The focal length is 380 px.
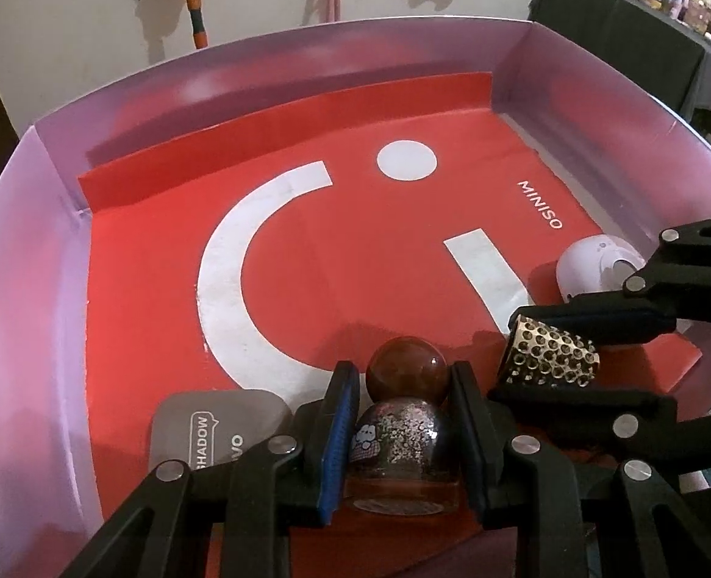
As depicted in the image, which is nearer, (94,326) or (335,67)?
(94,326)

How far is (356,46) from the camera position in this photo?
17.3cm

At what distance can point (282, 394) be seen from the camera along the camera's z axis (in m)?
0.129

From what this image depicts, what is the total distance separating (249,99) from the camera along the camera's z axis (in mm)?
176

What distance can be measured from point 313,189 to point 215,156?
58 mm

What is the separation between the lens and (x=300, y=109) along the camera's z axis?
0.603 feet

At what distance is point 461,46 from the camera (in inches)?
7.46

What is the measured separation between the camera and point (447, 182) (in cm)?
18.5

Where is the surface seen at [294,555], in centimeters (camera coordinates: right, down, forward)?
(-2.2, 8.3, 9.5)

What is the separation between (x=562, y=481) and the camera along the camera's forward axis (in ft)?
0.197

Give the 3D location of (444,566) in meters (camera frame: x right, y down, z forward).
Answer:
(0.025, 0.089, 0.093)

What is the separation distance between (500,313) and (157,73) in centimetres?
19.7

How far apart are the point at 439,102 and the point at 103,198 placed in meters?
0.205

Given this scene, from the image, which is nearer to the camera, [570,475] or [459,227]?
[570,475]

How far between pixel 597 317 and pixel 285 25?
1124 millimetres

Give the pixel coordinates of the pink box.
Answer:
(27, 277)

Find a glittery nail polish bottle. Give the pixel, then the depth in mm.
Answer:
(401,439), 90 mm

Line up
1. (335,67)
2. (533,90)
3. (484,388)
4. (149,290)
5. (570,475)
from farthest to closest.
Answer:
(533,90)
(335,67)
(149,290)
(484,388)
(570,475)

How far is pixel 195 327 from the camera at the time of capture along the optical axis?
0.471ft
